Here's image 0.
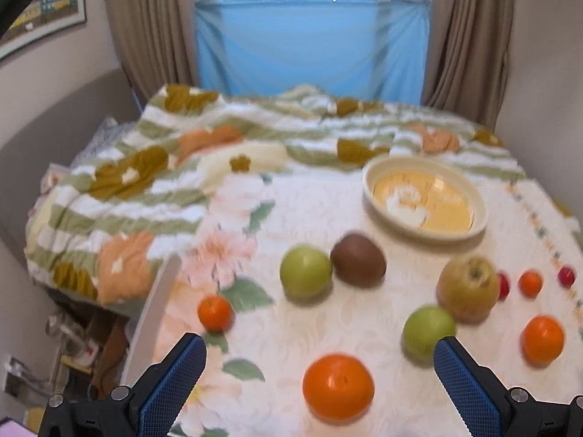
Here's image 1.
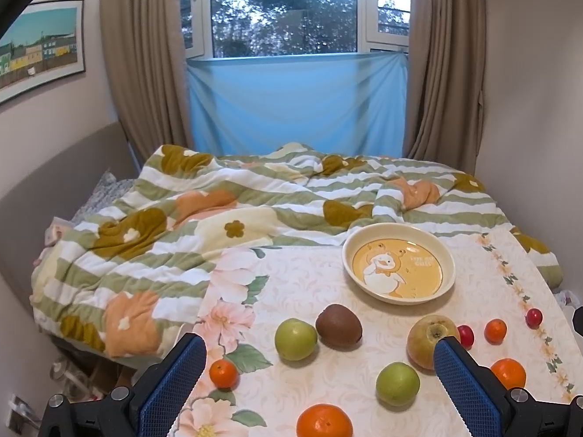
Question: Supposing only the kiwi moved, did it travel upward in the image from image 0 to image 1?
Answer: no

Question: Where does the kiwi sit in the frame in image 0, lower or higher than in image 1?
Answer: higher

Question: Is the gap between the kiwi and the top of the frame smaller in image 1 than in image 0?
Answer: no

